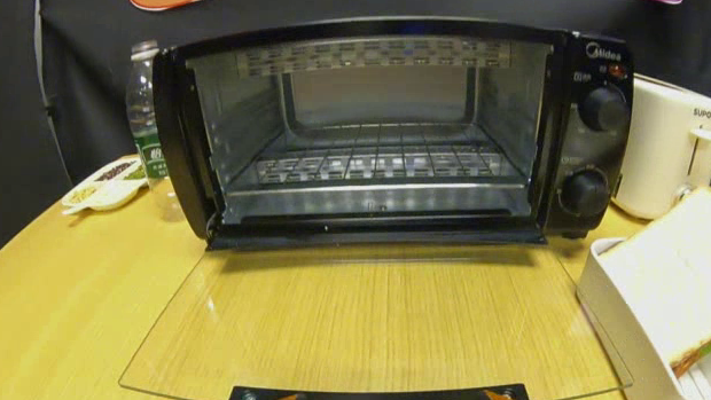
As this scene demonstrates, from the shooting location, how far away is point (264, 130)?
1.231 ft

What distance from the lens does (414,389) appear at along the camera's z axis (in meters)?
0.165

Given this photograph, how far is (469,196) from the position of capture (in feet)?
0.938

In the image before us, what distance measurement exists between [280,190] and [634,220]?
1.110ft

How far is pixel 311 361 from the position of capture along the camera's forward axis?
0.192m

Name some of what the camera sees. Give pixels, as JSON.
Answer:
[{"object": "light wood-grain table", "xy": [17, 367]}]

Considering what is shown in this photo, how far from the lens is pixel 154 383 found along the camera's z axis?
17.9cm

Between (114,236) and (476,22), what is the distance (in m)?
0.425

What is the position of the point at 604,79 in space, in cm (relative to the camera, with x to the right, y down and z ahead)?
(15.5, -9.6, 18.5)

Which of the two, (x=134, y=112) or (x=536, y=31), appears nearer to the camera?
(x=536, y=31)

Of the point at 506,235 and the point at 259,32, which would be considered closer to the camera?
the point at 259,32

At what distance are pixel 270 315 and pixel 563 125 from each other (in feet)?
0.806

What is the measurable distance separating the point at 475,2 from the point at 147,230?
24.40 inches

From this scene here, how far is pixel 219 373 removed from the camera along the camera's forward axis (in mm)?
187

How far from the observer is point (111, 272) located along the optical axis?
0.297 meters

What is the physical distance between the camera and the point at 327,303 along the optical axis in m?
0.239

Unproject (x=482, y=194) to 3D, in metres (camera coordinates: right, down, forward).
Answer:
(0.101, -0.007, 0.282)
